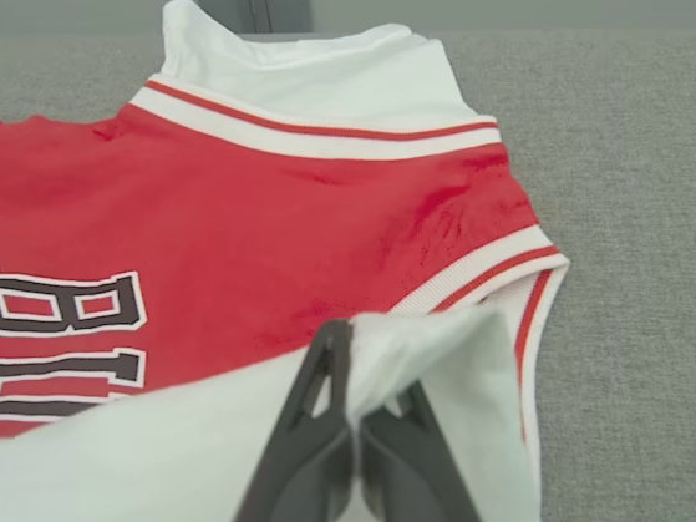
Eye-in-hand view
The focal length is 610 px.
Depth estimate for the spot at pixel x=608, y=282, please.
about 22.2 centimeters
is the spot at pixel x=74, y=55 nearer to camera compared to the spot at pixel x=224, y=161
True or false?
false
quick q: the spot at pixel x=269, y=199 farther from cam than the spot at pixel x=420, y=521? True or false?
true
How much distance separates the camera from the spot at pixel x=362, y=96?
about 26.5 centimeters
